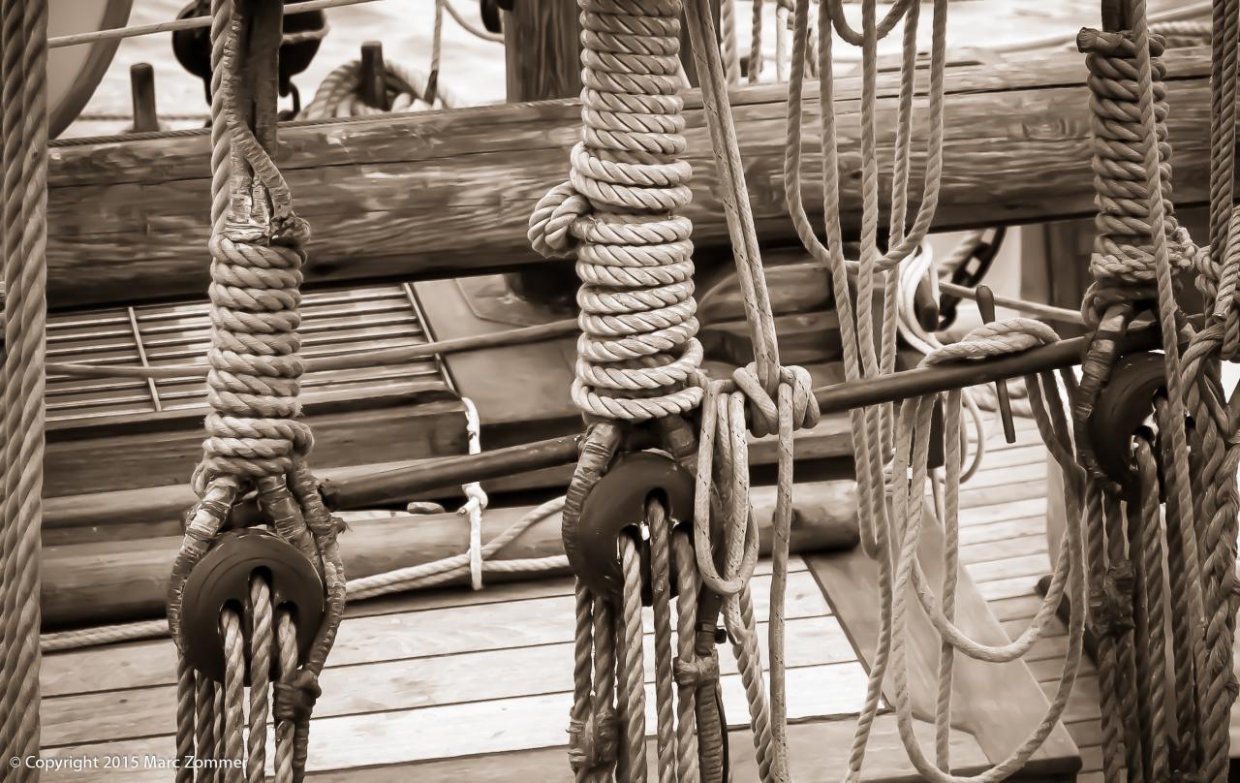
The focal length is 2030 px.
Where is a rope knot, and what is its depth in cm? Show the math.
Position in the image: (995, 341)
Edges: (921, 360), (1053, 328)
Size in the image = √((1053 - 921)² + (360 - 328)²) = 136 px
Real size ≈ 17.2 cm
Distance from the camera = focal length · real size / size in the image = 2030 · 17.2 / 136 = 256.7 cm
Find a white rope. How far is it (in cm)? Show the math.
Position in the image: (474, 499)
Edges: (472, 399), (477, 588)
Size in the image = √((477 - 472)² + (588 - 399)²) = 189 px
Real size ≈ 32.7 cm
Distance from the camera = focal length · real size / size in the image = 2030 · 32.7 / 189 = 351.2 cm
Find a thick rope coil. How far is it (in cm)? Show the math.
Position in the image: (1121, 172)
Edges: (1121, 35), (1121, 297)
Size in the image = 297 - 35 = 262 px
Real size ≈ 33.2 cm
Distance from the camera = focal length · real size / size in the image = 2030 · 33.2 / 262 = 257.2 cm
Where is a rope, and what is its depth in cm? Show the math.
Position in the image: (354, 587)
Edges: (41, 646), (562, 557)
Size in the image = √((562 - 41)² + (646 - 557)²) = 529 px
Real size ≈ 88.5 cm
Distance from the camera = focal length · real size / size in the image = 2030 · 88.5 / 529 = 339.6 cm
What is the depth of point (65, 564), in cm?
338.9
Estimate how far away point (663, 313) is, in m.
2.345
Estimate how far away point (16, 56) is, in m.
2.158
